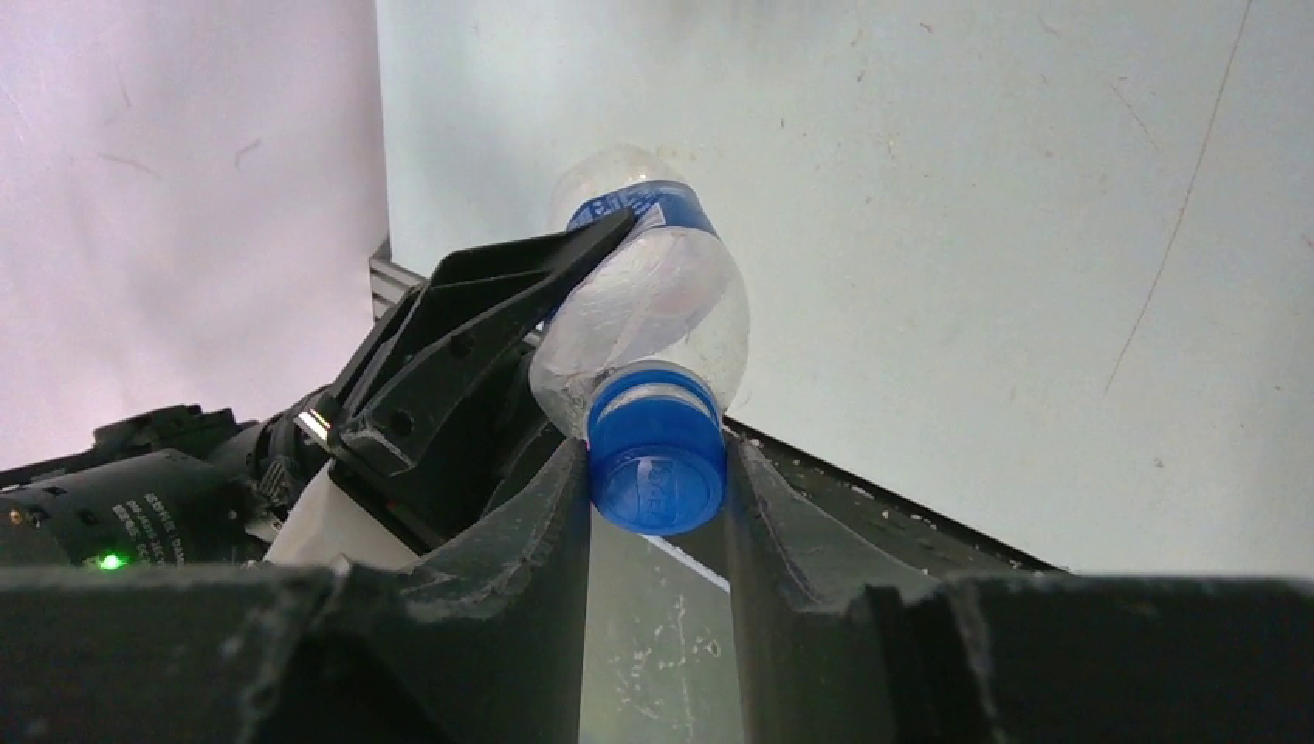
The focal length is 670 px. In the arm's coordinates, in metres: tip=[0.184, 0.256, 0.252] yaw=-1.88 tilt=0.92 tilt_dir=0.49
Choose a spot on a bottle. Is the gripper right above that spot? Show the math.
Bottle: pixel (605, 391)
Spot straight below the gripper: (659, 453)
Error right in the image ≈ -0.016 m
Error up in the image ≈ 0.011 m
Image right, in the arm's axes = (cos(yaw), sin(yaw)) = (cos(-1.88), sin(-1.88)) = (-0.304, -0.953)
Image up, in the arm's axes = (-sin(yaw), cos(yaw)) = (0.953, -0.304)
Move = error right × image right + error up × image up = -0.016 × (-0.304, -0.953) + 0.011 × (0.953, -0.304) = (0.015, 0.012) m
Target = tip + move = (0.184, 0.256) + (0.015, 0.012) = (0.199, 0.268) m
Distance to move = √(0.015² + 0.012²) = 0.019 m
Lined up (within 0.02 m)? 0.019 < 0.02, so yes
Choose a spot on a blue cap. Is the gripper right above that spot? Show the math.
Blue cap: pixel (654, 437)
Spot straight below the gripper: (659, 453)
Error right in the image ≈ 0.006 m
Error up in the image ≈ 0.007 m
Image right, in the arm's axes = (cos(yaw), sin(yaw)) = (cos(-1.88), sin(-1.88)) = (-0.304, -0.953)
Image up, in the arm's axes = (-sin(yaw), cos(yaw)) = (0.953, -0.304)
Move = error right × image right + error up × image up = 0.006 × (-0.304, -0.953) + 0.007 × (0.953, -0.304) = (0.005, -0.008) m
Target = tip + move = (0.184, 0.256) + (0.005, -0.008) = (0.189, 0.248) m
Distance to move = √(0.005² + (-0.008)²) = 0.009 m
Lined up (within 0.02 m)? 0.009 < 0.02, so yes
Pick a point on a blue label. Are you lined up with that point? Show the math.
Blue label: pixel (663, 200)
Spot straight below the gripper: (659, 453)
Error right in the image ≈ -0.082 m
Error up in the image ≈ 0.048 m
Image right, in the arm's axes = (cos(yaw), sin(yaw)) = (cos(-1.88), sin(-1.88)) = (-0.304, -0.953)
Image up, in the arm's axes = (-sin(yaw), cos(yaw)) = (0.953, -0.304)
Move = error right × image right + error up × image up = -0.082 × (-0.304, -0.953) + 0.048 × (0.953, -0.304) = (0.071, 0.064) m
Target = tip + move = (0.184, 0.256) + (0.071, 0.064) = (0.255, 0.320) m
Distance to move = √(0.071² + 0.064²) = 0.096 m
Lined up (within 0.02 m)? 0.096 ≥ 0.02, so no
